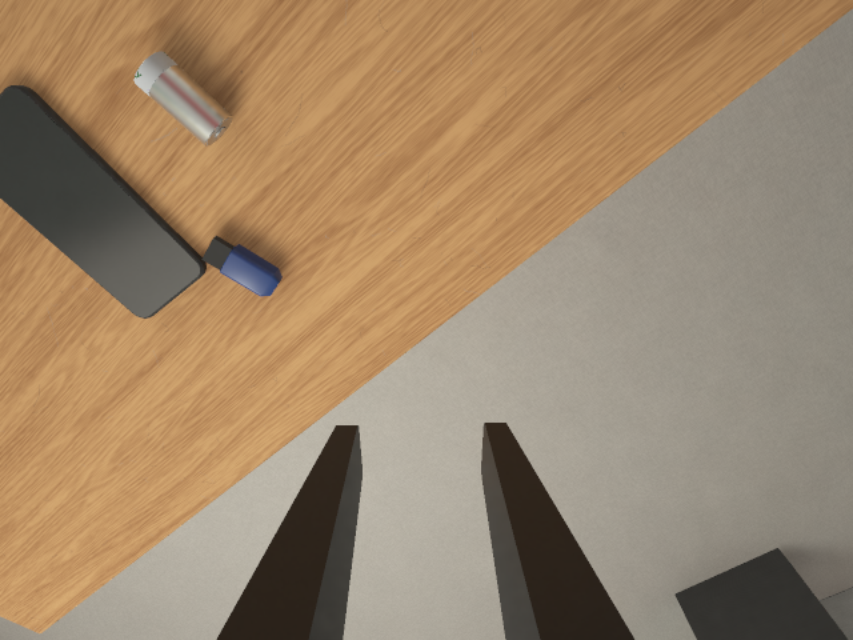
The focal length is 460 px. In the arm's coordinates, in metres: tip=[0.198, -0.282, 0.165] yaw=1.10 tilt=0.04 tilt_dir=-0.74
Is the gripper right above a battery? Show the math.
Battery: at (183, 98)
Spot straight below the gripper: (422, 211)
Error right in the image ≈ -0.143 m
Error up in the image ≈ 0.075 m
Image right, in the arm's axes = (cos(yaw), sin(yaw)) = (cos(1.10), sin(1.10)) = (0.454, 0.891)
Image up, in the arm's axes = (-sin(yaw), cos(yaw)) = (-0.891, 0.454)
Move = error right × image right + error up × image up = -0.143 × (0.454, 0.891) + 0.075 × (-0.891, 0.454) = (-0.132, -0.093) m
Target = tip + move = (0.198, -0.282) + (-0.132, -0.093) = (0.066, -0.375) m
Length of the move = √((-0.132)² + (-0.093)²) = 0.161 m
Lined up (within 0.02 m)? 0.161 ≥ 0.02, so no
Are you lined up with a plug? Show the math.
Plug: at (243, 267)
Spot straight below the gripper: (422, 211)
Error right in the image ≈ -0.131 m
Error up in the image ≈ -0.035 m
Image right, in the arm's axes = (cos(yaw), sin(yaw)) = (cos(1.10), sin(1.10)) = (0.454, 0.891)
Image up, in the arm's axes = (-sin(yaw), cos(yaw)) = (-0.891, 0.454)
Move = error right × image right + error up × image up = -0.131 × (0.454, 0.891) + (-0.035) × (-0.891, 0.454) = (-0.028, -0.133) m
Target = tip + move = (0.198, -0.282) + (-0.028, -0.133) = (0.170, -0.415) m
Length of the move = √((-0.028)² + (-0.133)²) = 0.136 m
Lined up (within 0.02 m)? 0.136 ≥ 0.02, so no
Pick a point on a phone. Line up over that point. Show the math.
Phone: at (88, 208)
Spot straight below the gripper: (422, 211)
Error right in the image ≈ -0.234 m
Error up in the image ≈ 0.005 m
Image right, in the arm's axes = (cos(yaw), sin(yaw)) = (cos(1.10), sin(1.10)) = (0.454, 0.891)
Image up, in the arm's axes = (-sin(yaw), cos(yaw)) = (-0.891, 0.454)
Move = error right × image right + error up × image up = -0.234 × (0.454, 0.891) + 0.005 × (-0.891, 0.454) = (-0.111, -0.206) m
Target = tip + move = (0.198, -0.282) + (-0.111, -0.206) = (0.087, -0.488) m
Length of the move = √((-0.111)² + (-0.206)²) = 0.234 m
Lined up already (within 0.02 m)? 0.234 ≥ 0.02, so no
